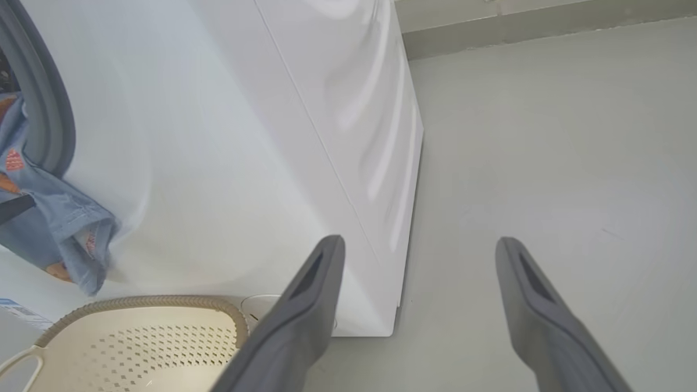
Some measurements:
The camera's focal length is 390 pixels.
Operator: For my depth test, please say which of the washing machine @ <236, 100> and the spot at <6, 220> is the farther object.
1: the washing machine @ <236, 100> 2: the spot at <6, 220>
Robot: 2
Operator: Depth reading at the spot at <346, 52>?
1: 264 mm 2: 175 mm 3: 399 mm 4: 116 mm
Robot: 3
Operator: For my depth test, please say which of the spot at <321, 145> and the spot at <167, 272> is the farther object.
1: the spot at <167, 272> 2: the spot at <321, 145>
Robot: 1
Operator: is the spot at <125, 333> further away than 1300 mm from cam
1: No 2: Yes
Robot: 1
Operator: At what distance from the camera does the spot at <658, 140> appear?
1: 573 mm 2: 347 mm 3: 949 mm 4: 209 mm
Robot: 1
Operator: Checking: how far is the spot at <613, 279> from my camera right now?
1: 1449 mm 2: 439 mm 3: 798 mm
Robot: 2
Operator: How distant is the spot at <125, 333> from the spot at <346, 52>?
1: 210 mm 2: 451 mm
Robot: 2
